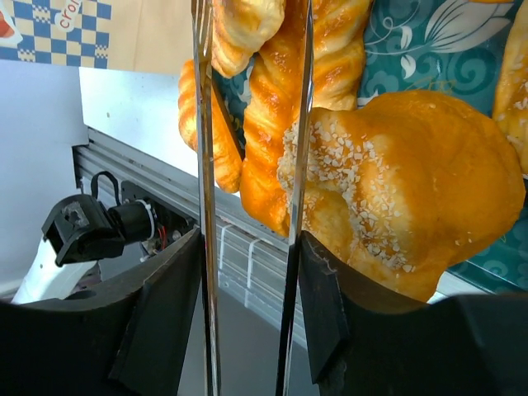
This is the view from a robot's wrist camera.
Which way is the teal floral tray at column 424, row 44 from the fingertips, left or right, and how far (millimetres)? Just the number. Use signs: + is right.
+113

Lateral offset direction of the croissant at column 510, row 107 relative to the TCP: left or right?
right

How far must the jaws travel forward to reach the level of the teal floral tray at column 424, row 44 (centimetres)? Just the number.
13.8

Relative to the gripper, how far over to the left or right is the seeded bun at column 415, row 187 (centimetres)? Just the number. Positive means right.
+7.1

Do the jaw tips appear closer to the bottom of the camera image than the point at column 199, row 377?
no

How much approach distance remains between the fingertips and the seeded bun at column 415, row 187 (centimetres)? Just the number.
1.1

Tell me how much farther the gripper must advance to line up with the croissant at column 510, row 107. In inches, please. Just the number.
2.1

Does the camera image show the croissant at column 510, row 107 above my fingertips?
yes

